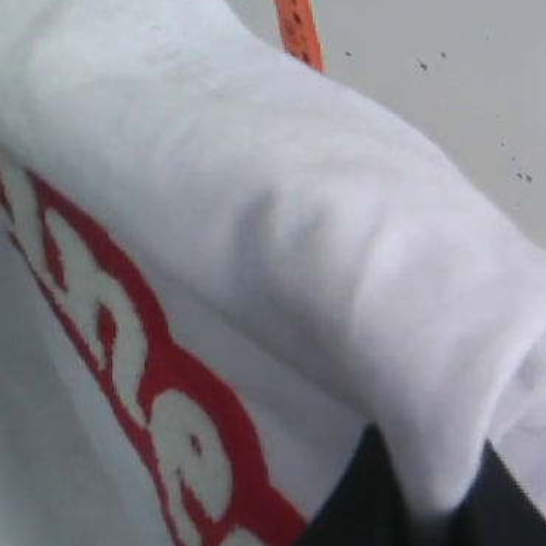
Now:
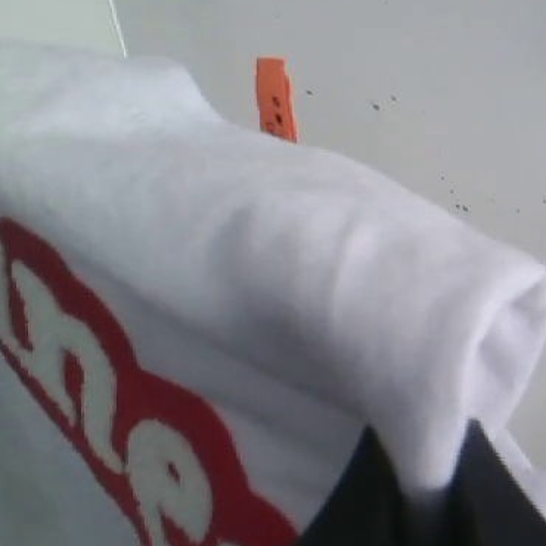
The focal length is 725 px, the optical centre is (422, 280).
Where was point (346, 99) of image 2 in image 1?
[397, 62]
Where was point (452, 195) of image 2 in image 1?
[520, 164]
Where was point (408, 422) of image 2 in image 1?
moved
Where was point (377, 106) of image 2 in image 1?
[432, 68]
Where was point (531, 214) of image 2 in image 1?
out of view
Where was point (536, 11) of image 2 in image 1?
out of view
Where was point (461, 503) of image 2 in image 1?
on the gripper
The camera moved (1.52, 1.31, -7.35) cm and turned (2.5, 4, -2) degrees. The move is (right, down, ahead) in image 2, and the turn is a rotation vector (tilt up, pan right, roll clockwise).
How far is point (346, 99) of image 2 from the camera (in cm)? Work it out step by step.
Same point in image 1: (397, 62)
Lens distortion: small
Without the rotation = (397, 62) rotated by (-2.5, -4, 2) degrees = (354, 94)
Shift in x = 354 - 346 = 8 px, too small to triangulate
Depth: about 75.8 cm
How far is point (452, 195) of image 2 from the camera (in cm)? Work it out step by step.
Same point in image 1: (520, 164)
Lens distortion: small
Without the rotation = (520, 164) rotated by (-2.5, -4, 2) degrees = (472, 200)
Shift in x = 472 - 452 = 20 px
Pixels from centre = 472 - 422 = 50 px
Depth = (focal length * move right - pixels from centre * move ahead) / shift = (725 * 1.52 - 50 * (-7.35)) / 20 = (1102 - (-367.5)) / 20 = 1469.5 / 20 = 73.5 cm
